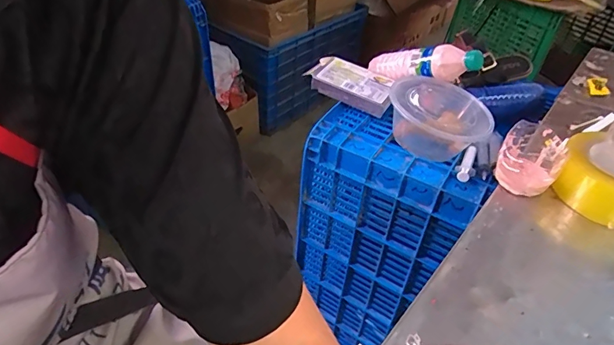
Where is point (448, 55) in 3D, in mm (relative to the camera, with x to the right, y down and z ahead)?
(245, -203, 750)

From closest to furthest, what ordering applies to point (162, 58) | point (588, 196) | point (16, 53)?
point (16, 53) → point (162, 58) → point (588, 196)

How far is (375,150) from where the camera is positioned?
2.391 feet

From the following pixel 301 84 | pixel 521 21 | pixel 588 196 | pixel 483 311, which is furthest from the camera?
pixel 301 84

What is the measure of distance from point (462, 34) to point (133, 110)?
896 mm

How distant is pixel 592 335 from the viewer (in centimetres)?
35.9

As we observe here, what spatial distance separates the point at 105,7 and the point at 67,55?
0.081ft

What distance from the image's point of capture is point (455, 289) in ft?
1.291

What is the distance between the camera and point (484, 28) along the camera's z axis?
1.650m

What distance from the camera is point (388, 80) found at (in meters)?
0.828

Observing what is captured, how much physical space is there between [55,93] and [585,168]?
49.3 centimetres

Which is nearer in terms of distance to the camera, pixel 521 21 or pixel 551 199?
pixel 551 199

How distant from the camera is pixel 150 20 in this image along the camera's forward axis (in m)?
0.184

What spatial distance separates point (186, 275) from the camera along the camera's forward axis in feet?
0.727

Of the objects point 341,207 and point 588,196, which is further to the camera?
point 341,207

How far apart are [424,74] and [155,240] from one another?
2.177 ft

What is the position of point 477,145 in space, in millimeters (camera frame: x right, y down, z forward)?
(287, -46, 728)

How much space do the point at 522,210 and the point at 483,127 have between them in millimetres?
270

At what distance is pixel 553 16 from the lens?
130.5 centimetres

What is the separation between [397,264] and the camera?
804 millimetres

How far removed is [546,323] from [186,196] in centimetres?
32.9

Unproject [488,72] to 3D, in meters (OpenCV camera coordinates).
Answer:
(0.349, -0.192, 0.832)

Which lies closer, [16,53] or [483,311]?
[16,53]
